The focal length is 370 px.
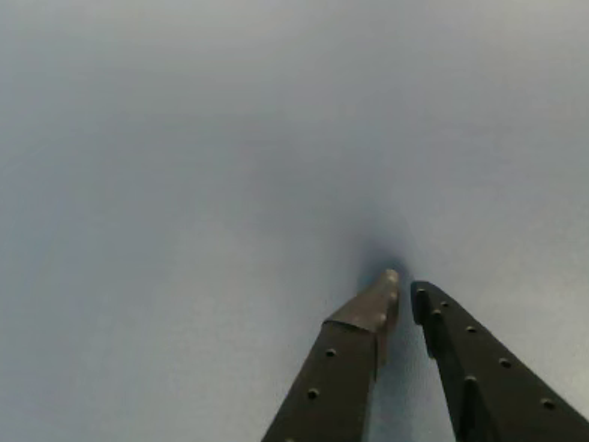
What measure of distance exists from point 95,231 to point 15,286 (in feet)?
0.111

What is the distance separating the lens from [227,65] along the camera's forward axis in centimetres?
11.6

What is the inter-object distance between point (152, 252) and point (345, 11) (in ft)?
0.327

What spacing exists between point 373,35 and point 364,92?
0.018m

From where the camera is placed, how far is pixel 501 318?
0.381 feet

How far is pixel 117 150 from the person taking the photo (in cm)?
12.7

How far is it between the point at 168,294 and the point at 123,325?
0.062 ft

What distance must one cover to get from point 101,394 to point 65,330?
25mm

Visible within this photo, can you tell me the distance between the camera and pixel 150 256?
0.430 ft

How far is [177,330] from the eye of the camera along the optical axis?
5.28 inches

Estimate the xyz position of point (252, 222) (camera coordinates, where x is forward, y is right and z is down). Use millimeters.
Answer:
(124, -13, 0)

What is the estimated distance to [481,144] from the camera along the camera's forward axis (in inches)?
4.23

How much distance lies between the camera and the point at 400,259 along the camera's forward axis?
118 mm

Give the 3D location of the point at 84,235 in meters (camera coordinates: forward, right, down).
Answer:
(0.133, -0.068, 0.004)

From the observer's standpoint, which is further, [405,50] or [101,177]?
[101,177]

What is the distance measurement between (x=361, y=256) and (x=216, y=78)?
7.4 cm

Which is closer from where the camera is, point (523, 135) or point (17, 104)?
point (523, 135)

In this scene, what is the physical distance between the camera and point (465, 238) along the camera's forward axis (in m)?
0.113

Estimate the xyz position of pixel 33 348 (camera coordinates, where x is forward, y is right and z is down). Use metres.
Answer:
(0.143, -0.086, 0.042)

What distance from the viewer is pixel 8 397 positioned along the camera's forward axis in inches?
5.83
